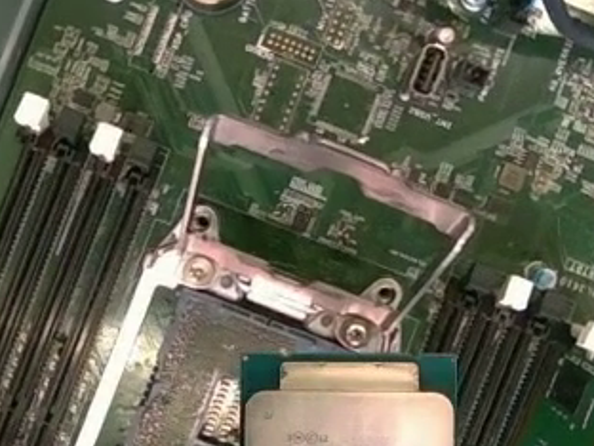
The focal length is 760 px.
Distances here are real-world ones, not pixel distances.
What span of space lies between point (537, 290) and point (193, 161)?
0.101 meters

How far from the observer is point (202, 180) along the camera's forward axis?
21.2 centimetres

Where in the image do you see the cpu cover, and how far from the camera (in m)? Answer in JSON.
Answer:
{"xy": [345, 172], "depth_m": 0.213}

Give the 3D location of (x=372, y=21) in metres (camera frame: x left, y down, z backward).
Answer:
(-0.021, -0.057, -0.211)

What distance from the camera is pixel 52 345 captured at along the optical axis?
21.5 centimetres

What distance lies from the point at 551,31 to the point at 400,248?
76 mm

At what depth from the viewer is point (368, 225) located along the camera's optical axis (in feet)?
0.704

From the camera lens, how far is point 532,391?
0.213 meters

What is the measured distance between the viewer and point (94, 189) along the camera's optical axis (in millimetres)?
208

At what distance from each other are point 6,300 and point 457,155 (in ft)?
0.435

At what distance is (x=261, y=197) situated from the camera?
0.214 m

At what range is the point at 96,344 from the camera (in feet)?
0.705

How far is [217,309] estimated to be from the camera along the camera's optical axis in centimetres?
21.1

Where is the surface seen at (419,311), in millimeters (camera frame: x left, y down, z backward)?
(-35, 25, -217)

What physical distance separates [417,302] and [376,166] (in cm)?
4.0
